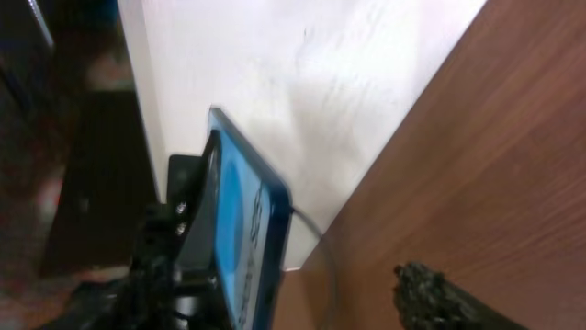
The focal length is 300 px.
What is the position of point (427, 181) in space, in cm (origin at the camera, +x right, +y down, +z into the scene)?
(19.4, 2.4, 43.0)

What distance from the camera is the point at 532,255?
29.7 cm

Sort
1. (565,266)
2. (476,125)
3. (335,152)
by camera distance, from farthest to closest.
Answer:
1. (335,152)
2. (476,125)
3. (565,266)

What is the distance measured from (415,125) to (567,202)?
8.49 inches

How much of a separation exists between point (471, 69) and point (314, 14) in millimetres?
204

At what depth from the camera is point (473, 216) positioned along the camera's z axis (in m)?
0.359

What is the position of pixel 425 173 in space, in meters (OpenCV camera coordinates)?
(0.193, 0.012, 0.434)

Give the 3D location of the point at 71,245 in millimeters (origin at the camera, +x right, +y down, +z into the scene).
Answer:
(-890, 324, 1177)

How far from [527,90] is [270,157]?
343 millimetres

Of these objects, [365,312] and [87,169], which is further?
[87,169]

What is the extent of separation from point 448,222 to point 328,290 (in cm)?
45.2

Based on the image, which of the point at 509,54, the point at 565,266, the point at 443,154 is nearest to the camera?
the point at 565,266

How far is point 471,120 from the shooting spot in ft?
1.181

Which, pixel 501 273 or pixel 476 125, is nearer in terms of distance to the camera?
pixel 501 273

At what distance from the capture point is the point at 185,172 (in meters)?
0.262

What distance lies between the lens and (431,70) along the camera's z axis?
1.340 ft

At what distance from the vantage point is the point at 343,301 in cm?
68.3

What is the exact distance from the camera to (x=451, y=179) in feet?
1.283

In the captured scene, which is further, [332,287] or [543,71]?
[332,287]

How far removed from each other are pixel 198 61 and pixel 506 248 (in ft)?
1.292

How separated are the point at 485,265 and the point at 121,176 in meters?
1.384

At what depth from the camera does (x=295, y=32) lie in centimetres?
32.5

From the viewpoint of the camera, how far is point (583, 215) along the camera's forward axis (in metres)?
0.258
